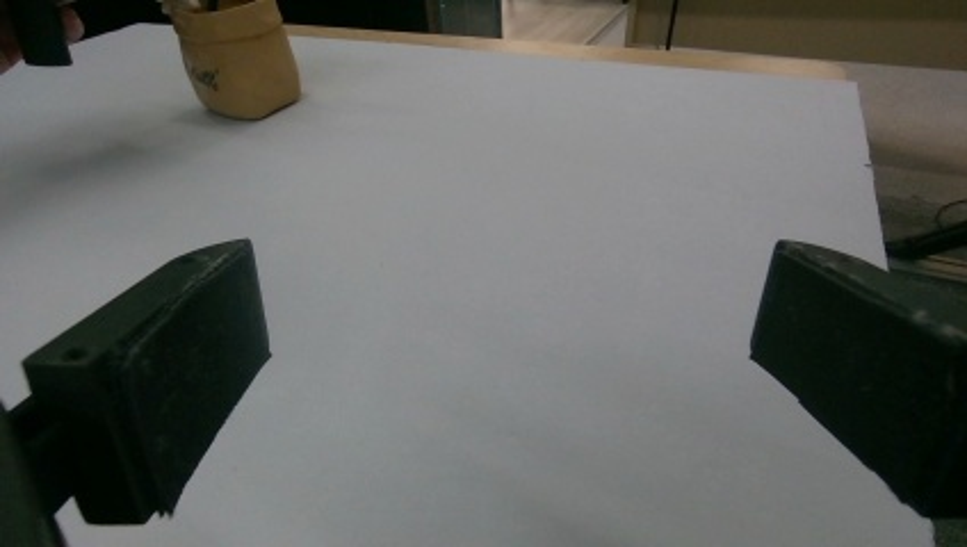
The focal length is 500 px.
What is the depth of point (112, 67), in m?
0.51
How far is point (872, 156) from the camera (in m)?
1.55
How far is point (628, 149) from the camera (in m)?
0.30
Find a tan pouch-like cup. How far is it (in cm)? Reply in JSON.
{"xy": [236, 51], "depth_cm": 34.5}
